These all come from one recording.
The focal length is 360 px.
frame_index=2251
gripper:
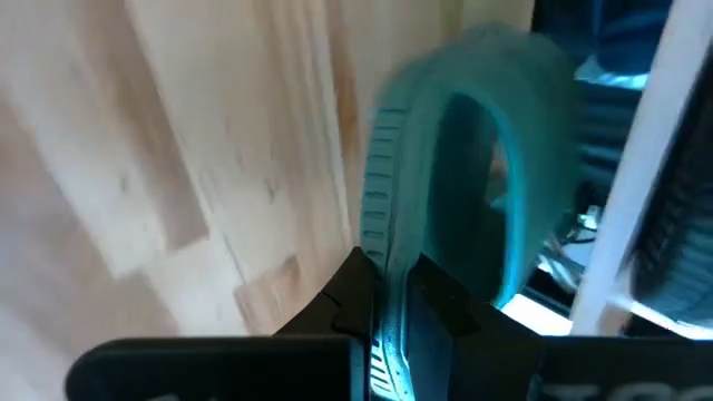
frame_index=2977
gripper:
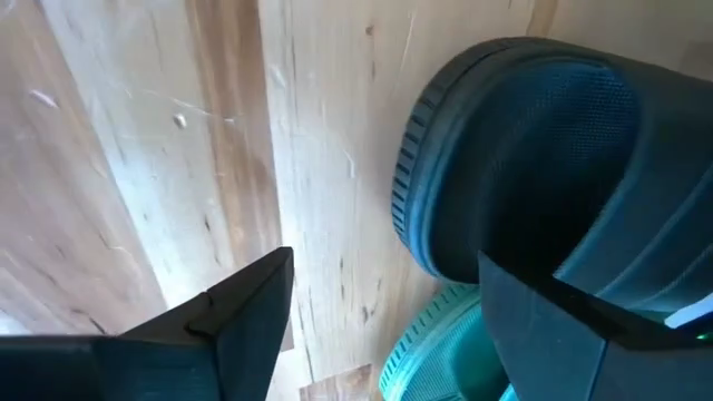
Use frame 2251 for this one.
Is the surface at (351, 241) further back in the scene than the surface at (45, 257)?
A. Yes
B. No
A
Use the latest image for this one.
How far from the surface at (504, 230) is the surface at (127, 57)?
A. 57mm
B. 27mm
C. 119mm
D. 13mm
C
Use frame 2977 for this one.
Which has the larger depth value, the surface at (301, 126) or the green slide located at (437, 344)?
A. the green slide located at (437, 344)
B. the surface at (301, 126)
A
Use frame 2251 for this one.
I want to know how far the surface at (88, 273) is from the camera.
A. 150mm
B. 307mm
A
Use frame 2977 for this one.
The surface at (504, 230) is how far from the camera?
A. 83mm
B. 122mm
B
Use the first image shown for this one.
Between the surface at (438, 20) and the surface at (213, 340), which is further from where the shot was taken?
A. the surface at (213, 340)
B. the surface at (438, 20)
B
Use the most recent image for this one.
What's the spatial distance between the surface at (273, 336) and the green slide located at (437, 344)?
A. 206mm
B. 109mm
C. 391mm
B
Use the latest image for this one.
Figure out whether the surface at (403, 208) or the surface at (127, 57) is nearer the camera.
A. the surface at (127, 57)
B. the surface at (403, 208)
A
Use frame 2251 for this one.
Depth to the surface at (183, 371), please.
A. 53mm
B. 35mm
B
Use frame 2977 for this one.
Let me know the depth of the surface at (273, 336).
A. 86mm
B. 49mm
A
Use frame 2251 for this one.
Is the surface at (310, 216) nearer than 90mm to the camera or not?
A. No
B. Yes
A
